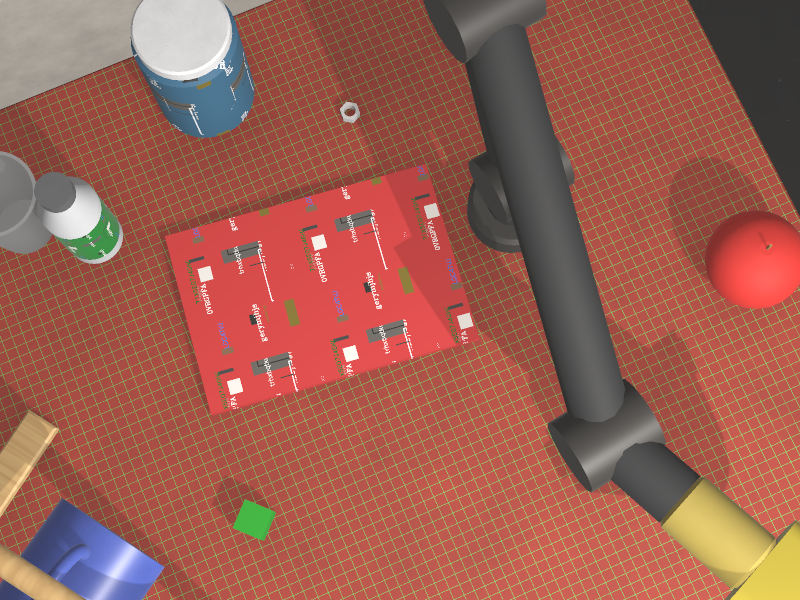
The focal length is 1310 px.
As far as I can tell, the jar at (x=193, y=64) is 105 centimetres from the camera.
From where the picture was taken, the book at (x=320, y=289) is about 115 centimetres away.
The nut at (x=345, y=108) lies at roughly 119 centimetres from the camera.
A string stretched from the surface at (x=552, y=274) to the jar at (x=193, y=64) would measure 34 centimetres.
The estimated distance from the nut at (x=345, y=108) to the cube at (x=254, y=520) is 38 centimetres.
The z-distance from the camera to the cube at (x=254, y=520) is 109 centimetres.
From where the picture was taken, the surface at (x=283, y=390) is about 113 centimetres away.
The distance between the lens and the surface at (x=552, y=274) is 92 centimetres.
